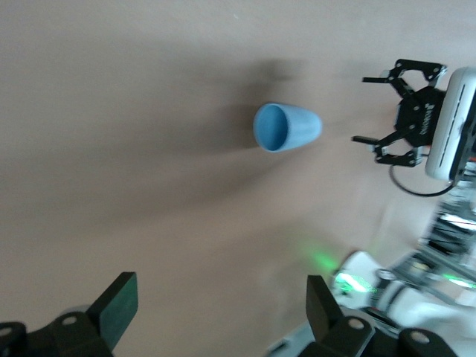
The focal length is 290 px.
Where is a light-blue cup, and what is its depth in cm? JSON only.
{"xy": [301, 126], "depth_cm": 46.2}
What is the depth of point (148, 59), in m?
0.353
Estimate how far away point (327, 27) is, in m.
0.505
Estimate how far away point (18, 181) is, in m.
0.323
